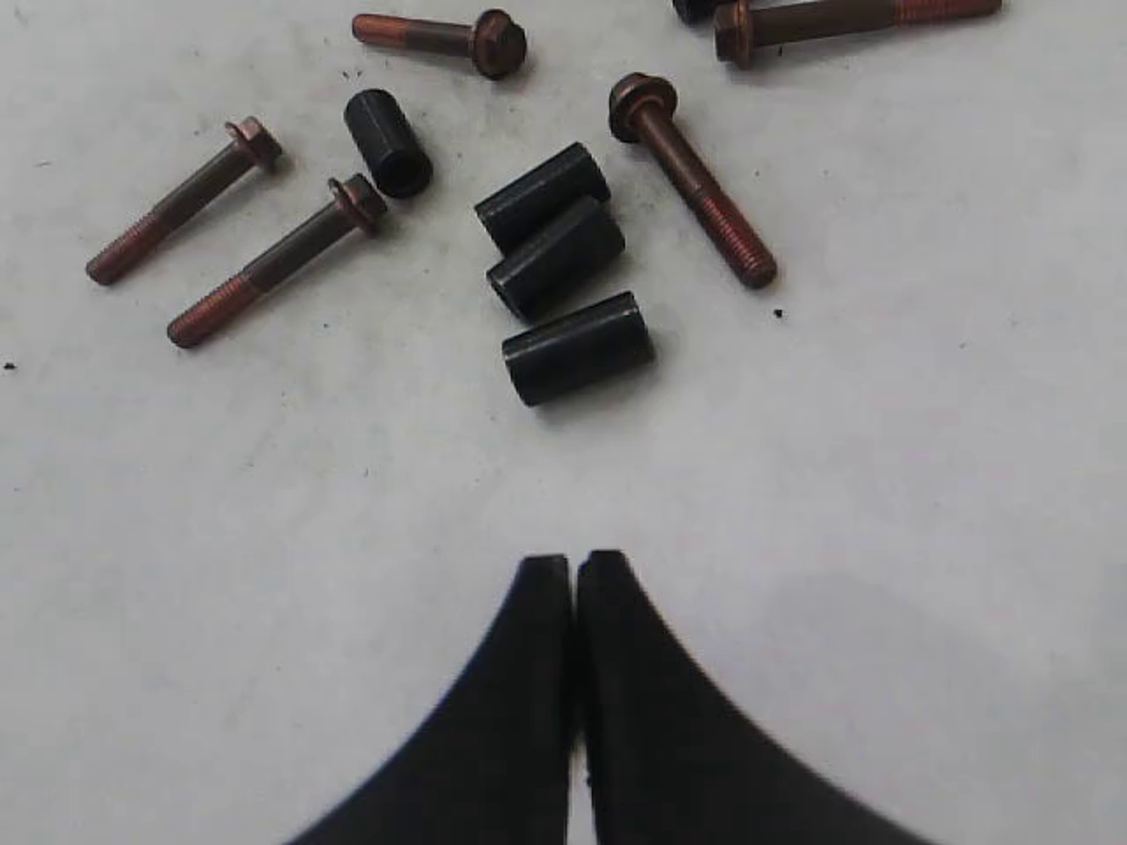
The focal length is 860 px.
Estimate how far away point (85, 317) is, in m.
0.283
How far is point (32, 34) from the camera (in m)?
0.397
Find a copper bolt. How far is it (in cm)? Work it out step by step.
Pixel: (358, 206)
Endpoints: (171, 322), (374, 191)
Size in the image = √((374 - 171)² + (322 - 191)²) = 242 px
True size ≈ 7.2 cm
Depth = focal length × true size / size in the image = 860 × 7.2 / 242 = 25.6 cm
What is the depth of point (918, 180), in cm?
21.7
